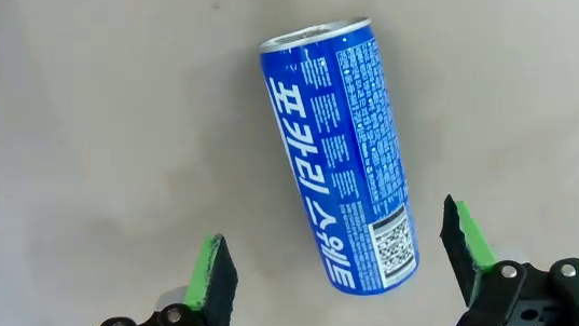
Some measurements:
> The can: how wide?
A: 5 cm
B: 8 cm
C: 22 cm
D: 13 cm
A
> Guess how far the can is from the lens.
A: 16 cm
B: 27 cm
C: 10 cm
A
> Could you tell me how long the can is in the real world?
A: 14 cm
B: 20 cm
A
